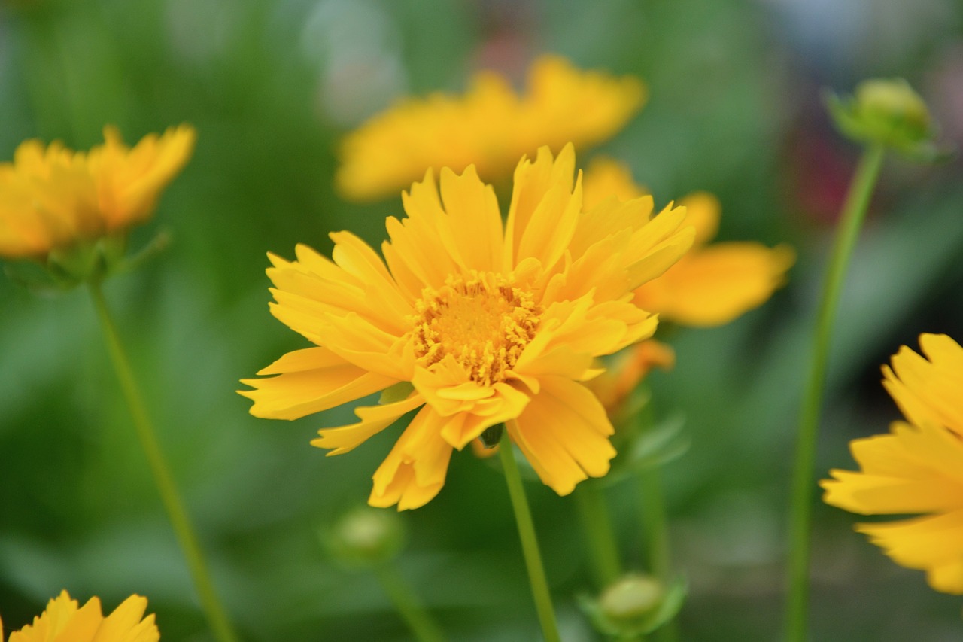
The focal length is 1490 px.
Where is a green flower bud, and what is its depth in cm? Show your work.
Pixel: (887, 117)
Edge pixels: (828, 93), (946, 153)
Size in pixels = sqrt((946 - 828)**2 + (153 - 93)**2) = 132 px
Physical size ~ 1.6 cm
Distance from the camera = focal length * physical size / size in pixels = 1490 * 1.6 / 132 = 18.1 cm
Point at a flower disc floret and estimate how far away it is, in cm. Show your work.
Pixel: (475, 325)
Edge pixels: (414, 330), (537, 321)
Size in pixels = sqrt((537 - 414)**2 + (330 - 321)**2) = 123 px
Physical size ~ 1.3 cm
Distance from the camera = focal length * physical size / size in pixels = 1490 * 1.3 / 123 = 15.7 cm
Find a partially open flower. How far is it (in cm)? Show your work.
Pixel: (487, 127)
Edge pixels: (342, 165), (642, 86)
Size in pixels = sqrt((642 - 342)**2 + (165 - 86)**2) = 310 px
Physical size ~ 5.4 cm
Distance from the camera = focal length * physical size / size in pixels = 1490 * 5.4 / 310 = 26.0 cm
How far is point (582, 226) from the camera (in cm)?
15.3
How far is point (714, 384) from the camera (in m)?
0.332
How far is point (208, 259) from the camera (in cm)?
32.6
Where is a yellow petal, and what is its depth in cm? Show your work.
Pixel: (715, 284)
Edge pixels: (639, 305), (794, 258)
Size in pixels = sqrt((794 - 639)**2 + (305 - 258)**2) = 162 px
Physical size ~ 2.3 cm
Distance from the camera = focal length * physical size / size in pixels = 1490 * 2.3 / 162 = 21.2 cm
